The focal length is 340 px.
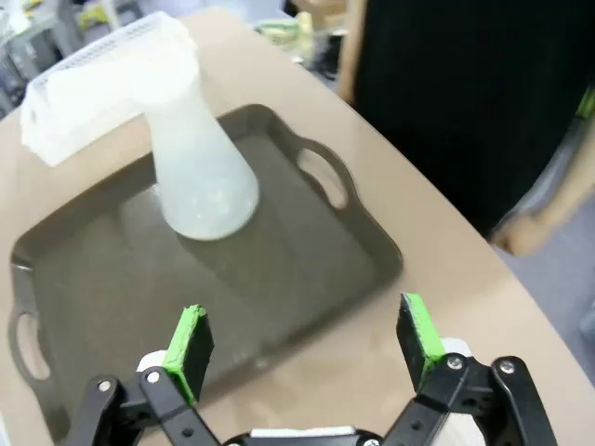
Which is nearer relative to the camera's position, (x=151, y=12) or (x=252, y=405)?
(x=252, y=405)

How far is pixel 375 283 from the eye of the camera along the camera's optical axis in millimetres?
309

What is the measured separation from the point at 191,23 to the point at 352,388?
712 millimetres

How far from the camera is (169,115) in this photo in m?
0.212

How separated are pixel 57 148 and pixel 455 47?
0.534 m

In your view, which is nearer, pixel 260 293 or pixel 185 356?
pixel 185 356

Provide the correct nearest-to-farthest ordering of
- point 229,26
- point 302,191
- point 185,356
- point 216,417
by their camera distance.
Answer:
point 185,356, point 216,417, point 302,191, point 229,26

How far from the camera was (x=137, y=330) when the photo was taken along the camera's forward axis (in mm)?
295

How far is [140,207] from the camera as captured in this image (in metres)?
0.362

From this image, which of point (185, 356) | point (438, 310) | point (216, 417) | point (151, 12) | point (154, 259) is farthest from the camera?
point (151, 12)

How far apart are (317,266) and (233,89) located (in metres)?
0.303

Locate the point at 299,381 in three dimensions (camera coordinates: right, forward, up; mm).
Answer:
(1, 277, -132)

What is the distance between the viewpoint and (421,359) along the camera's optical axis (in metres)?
0.098

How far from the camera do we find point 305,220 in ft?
1.133

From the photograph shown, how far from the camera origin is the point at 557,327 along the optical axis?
1.127 m

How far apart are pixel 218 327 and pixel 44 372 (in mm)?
215

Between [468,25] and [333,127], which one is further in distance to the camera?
[333,127]

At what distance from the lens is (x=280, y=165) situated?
0.379 m

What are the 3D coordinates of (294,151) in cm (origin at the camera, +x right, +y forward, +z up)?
(-0.5, 37.3, 9.0)

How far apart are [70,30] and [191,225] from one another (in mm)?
2517

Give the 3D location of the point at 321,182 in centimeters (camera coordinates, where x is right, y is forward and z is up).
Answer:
(2.4, 36.2, 5.3)

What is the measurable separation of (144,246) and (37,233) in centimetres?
16.0

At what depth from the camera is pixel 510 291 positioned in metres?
0.303
